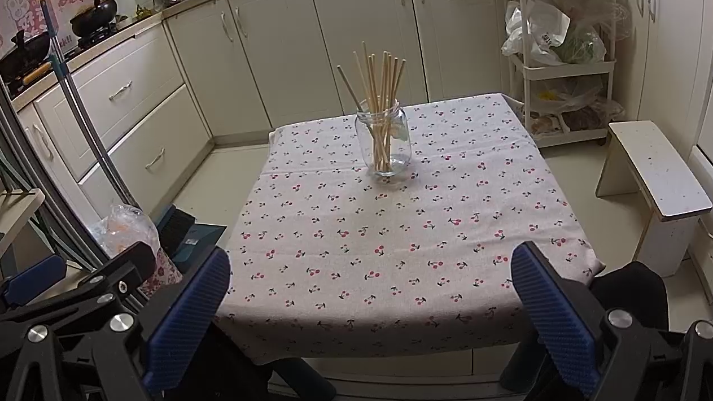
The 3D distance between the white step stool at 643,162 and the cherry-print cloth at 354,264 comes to 75 centimetres.
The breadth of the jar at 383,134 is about 8 centimetres.
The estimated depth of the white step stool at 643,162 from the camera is 67 centimetres.
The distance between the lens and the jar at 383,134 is 54 centimetres.
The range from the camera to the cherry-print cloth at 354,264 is 44 centimetres.
